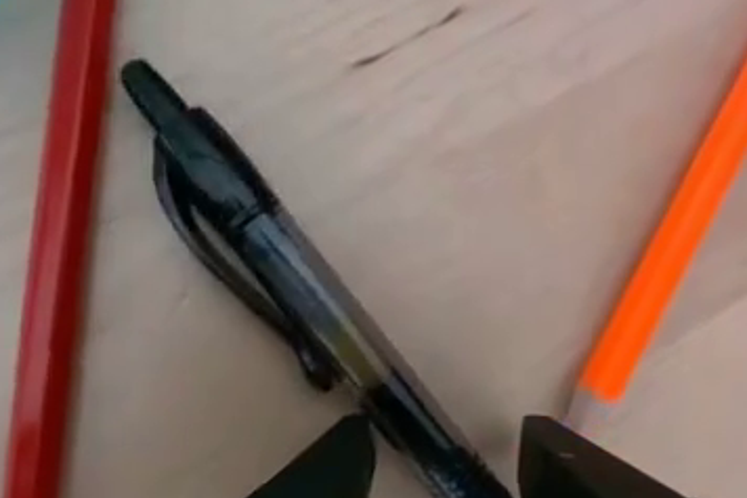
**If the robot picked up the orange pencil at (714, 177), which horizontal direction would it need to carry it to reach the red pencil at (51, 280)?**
Left

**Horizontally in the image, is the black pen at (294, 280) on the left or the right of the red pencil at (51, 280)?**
Right

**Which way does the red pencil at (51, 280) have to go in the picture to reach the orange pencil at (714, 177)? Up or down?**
Up

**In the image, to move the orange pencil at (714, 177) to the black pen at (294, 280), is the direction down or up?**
Down

